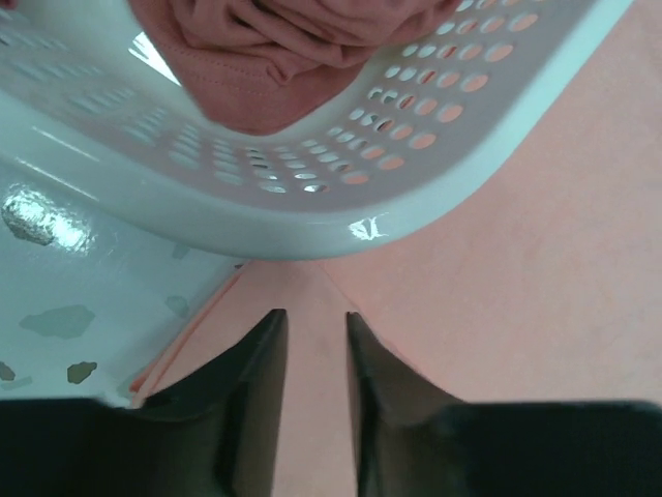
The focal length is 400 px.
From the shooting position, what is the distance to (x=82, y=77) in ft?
0.348

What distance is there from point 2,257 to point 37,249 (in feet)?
0.038

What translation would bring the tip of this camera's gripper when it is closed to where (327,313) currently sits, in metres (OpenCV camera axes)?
(0.003, 0.006, 0.050)

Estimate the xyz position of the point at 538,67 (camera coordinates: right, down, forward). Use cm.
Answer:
(5.2, -4.8, 10.3)

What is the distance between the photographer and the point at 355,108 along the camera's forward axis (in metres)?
0.160

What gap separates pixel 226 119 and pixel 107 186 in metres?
0.081

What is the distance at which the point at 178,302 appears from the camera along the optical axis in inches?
6.81

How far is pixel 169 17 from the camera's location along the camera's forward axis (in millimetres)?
131

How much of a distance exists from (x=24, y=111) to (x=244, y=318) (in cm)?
12.8

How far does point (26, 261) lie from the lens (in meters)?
0.150

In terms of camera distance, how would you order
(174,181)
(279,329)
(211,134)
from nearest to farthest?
1. (174,181)
2. (279,329)
3. (211,134)

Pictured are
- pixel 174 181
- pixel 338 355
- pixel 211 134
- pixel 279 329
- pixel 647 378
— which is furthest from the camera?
pixel 647 378

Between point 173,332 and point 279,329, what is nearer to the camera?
point 279,329

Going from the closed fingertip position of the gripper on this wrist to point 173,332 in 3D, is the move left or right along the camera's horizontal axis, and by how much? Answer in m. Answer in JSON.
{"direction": "left", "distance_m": 0.064}

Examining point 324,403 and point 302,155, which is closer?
point 302,155

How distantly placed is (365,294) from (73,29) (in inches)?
6.11

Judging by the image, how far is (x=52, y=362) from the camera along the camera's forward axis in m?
0.163

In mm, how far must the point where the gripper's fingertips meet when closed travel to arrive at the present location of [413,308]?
82

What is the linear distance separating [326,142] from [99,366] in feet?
0.435

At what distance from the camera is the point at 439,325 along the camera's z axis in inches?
8.78

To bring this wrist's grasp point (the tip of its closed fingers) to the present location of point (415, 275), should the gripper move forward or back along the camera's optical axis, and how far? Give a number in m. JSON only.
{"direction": "forward", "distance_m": 0.061}

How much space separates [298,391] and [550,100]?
0.167m

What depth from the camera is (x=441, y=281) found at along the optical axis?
0.215 meters

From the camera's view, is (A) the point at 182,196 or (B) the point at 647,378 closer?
(A) the point at 182,196

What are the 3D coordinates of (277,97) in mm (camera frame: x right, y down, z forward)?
(-22, -57, 149)

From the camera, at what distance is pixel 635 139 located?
0.235 meters

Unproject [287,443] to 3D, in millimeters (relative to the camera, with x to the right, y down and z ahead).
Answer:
(-27, 101, 211)
